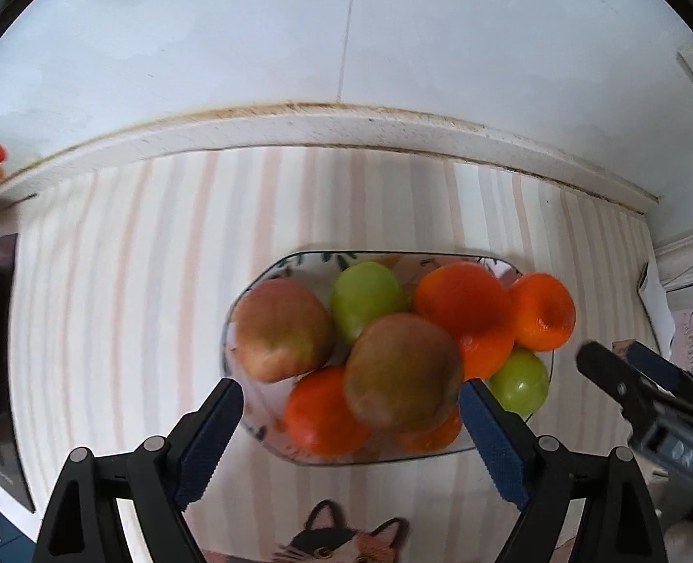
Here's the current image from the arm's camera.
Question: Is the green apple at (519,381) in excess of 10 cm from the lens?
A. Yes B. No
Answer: A

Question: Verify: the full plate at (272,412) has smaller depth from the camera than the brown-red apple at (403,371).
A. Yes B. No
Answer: B

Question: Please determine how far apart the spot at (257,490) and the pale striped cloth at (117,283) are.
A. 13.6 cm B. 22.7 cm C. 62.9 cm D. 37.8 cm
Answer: B

